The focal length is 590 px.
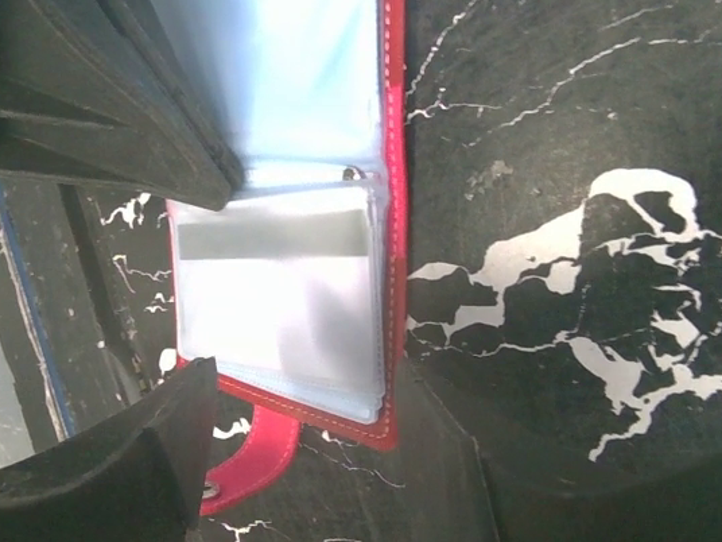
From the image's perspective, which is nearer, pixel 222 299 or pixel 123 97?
pixel 123 97

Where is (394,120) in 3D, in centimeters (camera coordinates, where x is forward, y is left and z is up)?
(15.2, -0.8, 3.8)

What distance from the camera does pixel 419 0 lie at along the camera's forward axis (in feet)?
0.485

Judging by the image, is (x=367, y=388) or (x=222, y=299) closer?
(x=367, y=388)

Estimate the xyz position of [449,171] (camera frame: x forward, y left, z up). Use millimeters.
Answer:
(151, -22, 25)

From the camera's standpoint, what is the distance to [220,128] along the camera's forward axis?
0.188 m

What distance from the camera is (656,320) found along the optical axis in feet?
0.421

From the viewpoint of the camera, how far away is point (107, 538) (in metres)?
0.072

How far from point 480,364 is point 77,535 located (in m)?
0.111

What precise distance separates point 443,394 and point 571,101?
70mm

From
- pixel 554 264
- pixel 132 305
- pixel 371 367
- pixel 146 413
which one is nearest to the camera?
pixel 146 413

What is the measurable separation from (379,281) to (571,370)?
52 mm

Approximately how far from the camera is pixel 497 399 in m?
0.153

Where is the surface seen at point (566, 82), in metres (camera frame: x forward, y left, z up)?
(0.131, -0.044, 0.040)

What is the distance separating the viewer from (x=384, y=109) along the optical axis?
152 mm

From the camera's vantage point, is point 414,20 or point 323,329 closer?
point 414,20

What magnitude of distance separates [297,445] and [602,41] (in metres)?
0.149

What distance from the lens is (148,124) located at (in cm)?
16.2

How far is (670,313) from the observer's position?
0.127 metres

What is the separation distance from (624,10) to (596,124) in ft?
0.073

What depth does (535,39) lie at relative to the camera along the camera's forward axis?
13.4cm

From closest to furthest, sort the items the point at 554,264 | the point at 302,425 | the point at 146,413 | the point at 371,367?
the point at 146,413, the point at 554,264, the point at 371,367, the point at 302,425
